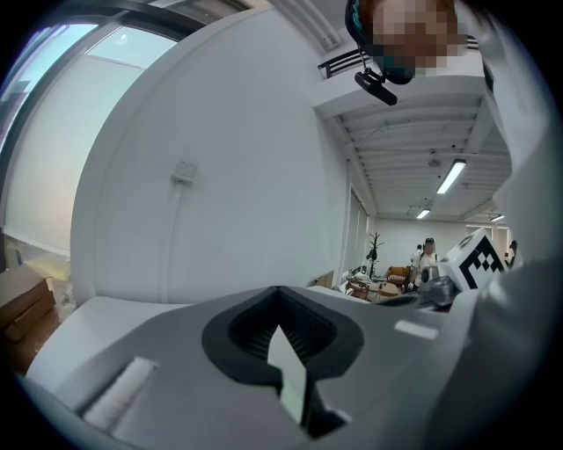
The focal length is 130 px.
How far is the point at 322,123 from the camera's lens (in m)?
1.361

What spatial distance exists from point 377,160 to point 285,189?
8.328 ft

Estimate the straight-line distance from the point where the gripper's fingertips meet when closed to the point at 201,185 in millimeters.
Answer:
536

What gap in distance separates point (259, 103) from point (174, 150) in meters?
0.609

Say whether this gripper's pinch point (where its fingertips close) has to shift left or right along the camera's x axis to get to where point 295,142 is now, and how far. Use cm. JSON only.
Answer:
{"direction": "right", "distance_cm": 11.2}

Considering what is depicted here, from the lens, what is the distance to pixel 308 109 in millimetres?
1101

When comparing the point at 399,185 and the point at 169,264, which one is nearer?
the point at 169,264

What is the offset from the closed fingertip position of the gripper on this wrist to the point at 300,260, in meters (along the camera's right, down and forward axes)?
(0.153, 0.243, 0.891)

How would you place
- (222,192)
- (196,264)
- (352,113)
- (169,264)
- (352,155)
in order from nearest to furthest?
1. (169,264)
2. (196,264)
3. (222,192)
4. (352,113)
5. (352,155)

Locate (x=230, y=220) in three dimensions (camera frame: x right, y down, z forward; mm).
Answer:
(-223, -11, 586)

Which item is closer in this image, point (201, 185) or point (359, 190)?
point (201, 185)

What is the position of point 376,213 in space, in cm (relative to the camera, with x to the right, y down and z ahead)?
(347.7, -34.1, 417.2)

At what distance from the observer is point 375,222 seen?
427.6cm

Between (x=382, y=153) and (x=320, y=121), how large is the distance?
152.0 cm

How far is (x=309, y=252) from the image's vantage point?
1.098 m

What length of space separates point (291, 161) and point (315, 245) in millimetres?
750

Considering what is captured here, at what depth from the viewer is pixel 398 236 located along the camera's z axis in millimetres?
3730

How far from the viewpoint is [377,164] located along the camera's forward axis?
7.449 ft

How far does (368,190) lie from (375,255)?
5.701 feet

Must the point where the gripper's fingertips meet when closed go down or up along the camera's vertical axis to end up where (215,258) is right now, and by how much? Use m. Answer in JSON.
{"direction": "down", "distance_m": 0.105}

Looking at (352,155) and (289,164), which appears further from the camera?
(352,155)

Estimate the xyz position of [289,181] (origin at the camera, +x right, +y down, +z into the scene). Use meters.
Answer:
(0.070, -0.283, 0.887)

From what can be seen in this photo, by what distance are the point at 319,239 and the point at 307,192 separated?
1.577 ft

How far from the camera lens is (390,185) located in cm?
280.9

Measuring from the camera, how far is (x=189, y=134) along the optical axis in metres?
0.422

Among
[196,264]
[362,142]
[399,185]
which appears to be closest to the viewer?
[196,264]

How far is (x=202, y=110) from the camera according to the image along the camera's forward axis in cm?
43.9
